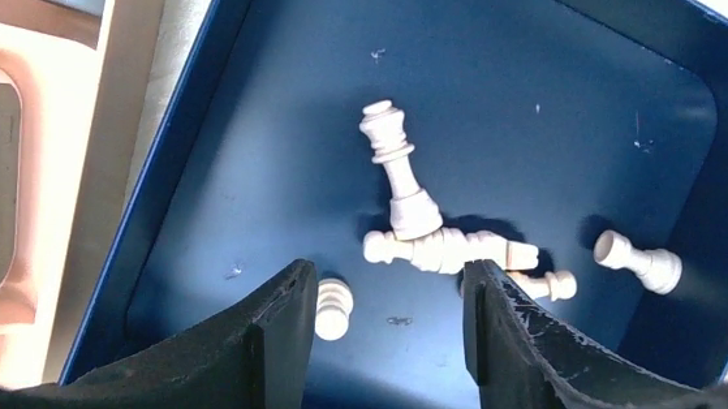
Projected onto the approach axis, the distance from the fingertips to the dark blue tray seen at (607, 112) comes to 8 cm.
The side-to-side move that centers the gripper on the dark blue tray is 8 cm to the right.
